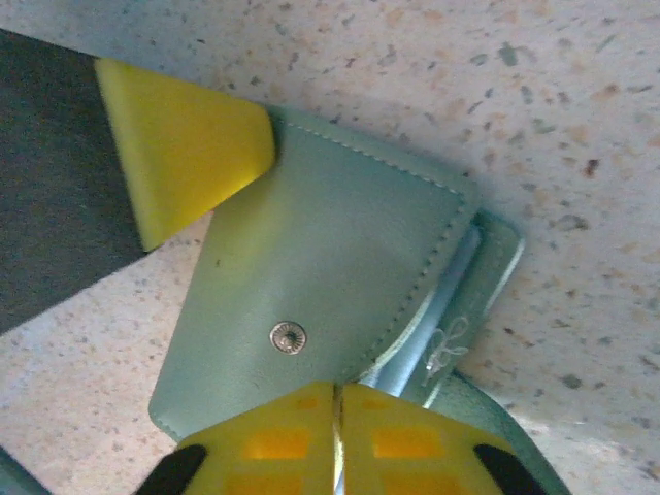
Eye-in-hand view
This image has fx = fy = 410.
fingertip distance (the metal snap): 2 centimeters
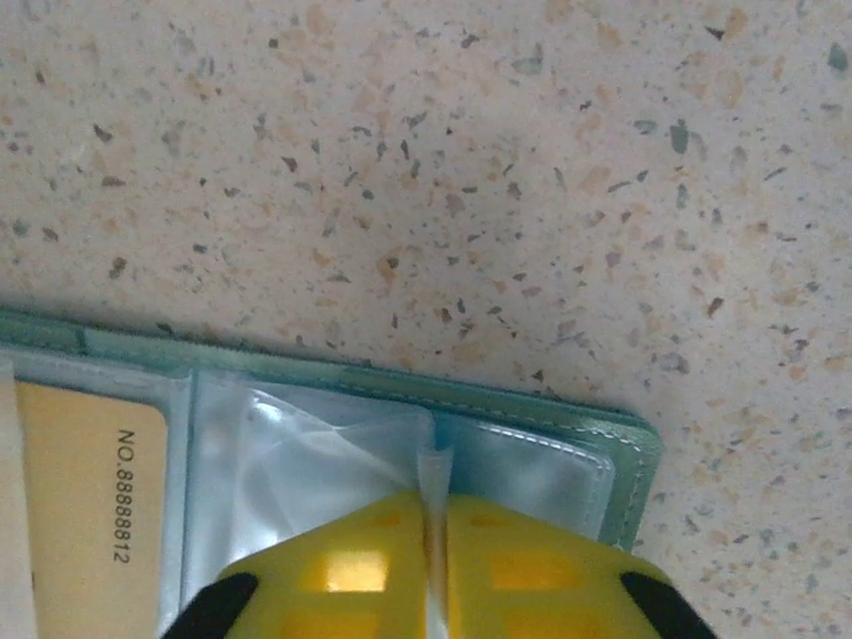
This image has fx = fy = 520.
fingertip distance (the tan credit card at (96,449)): 6 centimeters
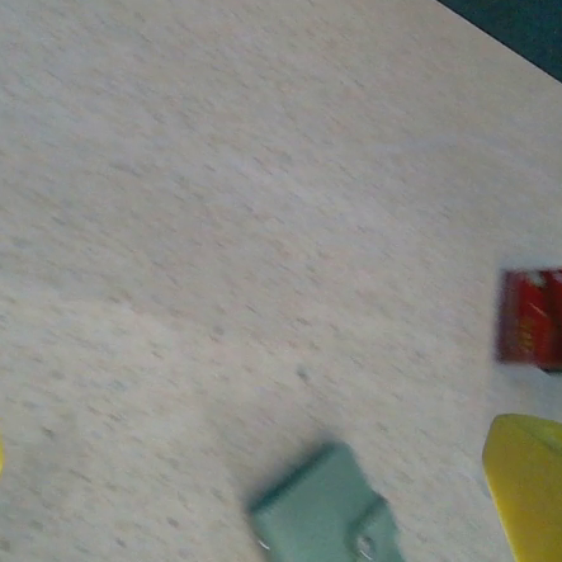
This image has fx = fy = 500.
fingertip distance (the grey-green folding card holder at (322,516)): 23 centimeters
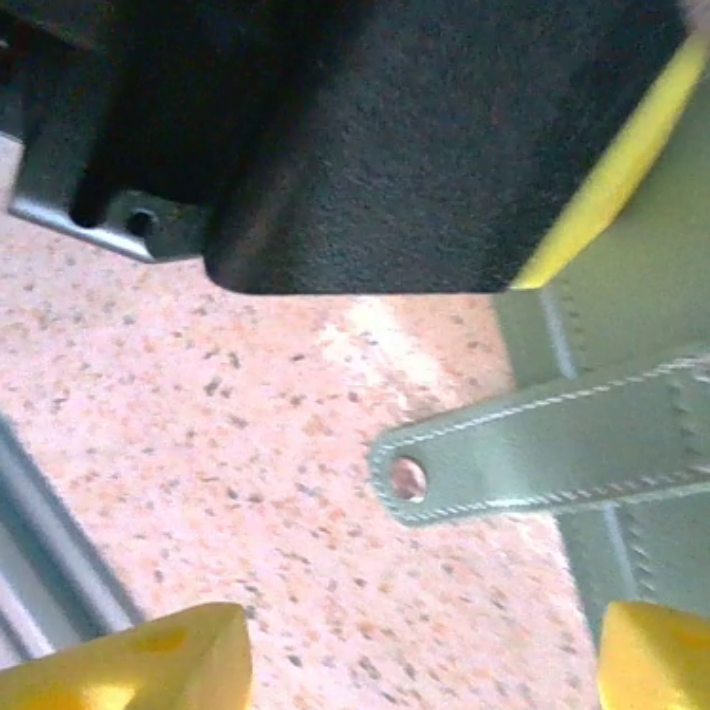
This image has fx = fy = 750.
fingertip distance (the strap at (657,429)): 6 centimeters
